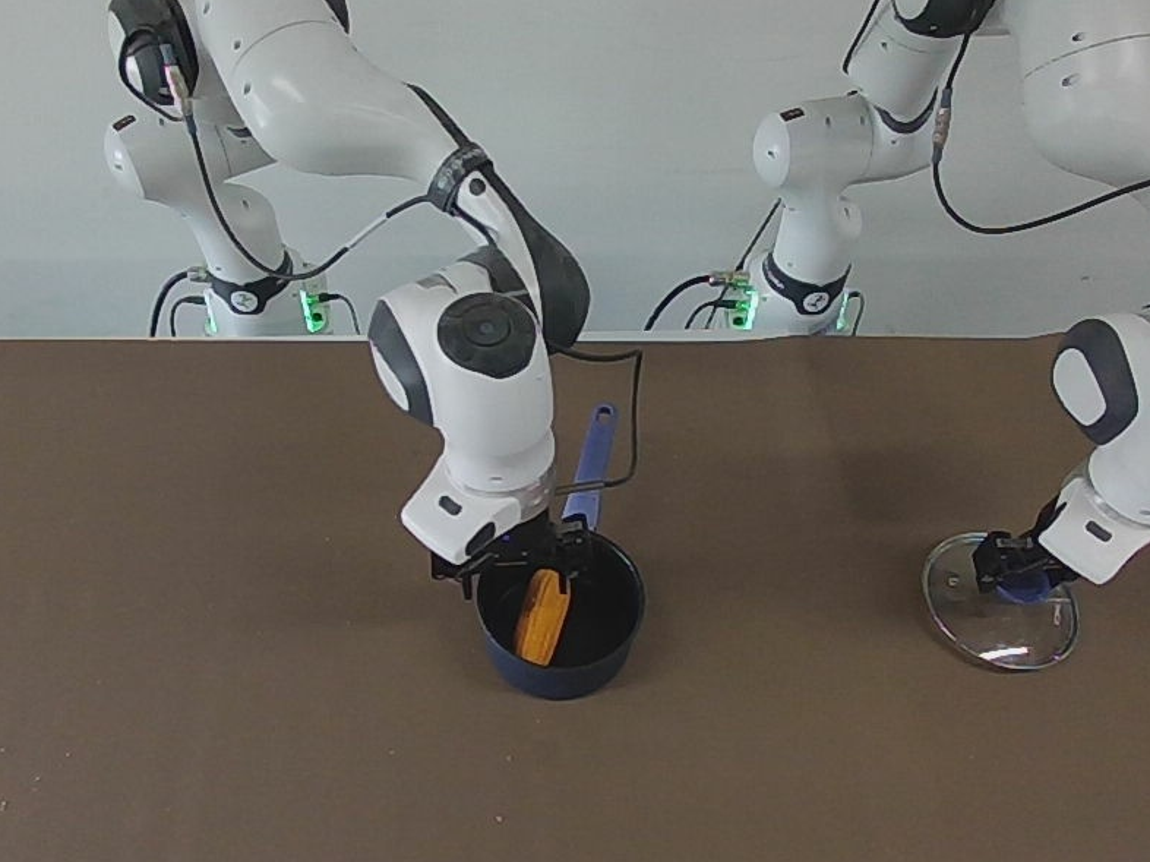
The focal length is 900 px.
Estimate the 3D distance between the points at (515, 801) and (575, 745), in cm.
8.2
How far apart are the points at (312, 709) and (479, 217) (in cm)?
51.5
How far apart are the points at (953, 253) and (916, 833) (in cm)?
149.2
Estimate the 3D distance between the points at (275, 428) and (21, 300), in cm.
116.9
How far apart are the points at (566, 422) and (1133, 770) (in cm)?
72.2
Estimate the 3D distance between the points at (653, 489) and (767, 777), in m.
0.368
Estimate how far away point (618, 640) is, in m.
0.976
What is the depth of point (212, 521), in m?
1.056
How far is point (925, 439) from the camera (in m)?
1.143
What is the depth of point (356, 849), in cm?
84.1
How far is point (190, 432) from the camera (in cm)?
113.8
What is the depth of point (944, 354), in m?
1.238
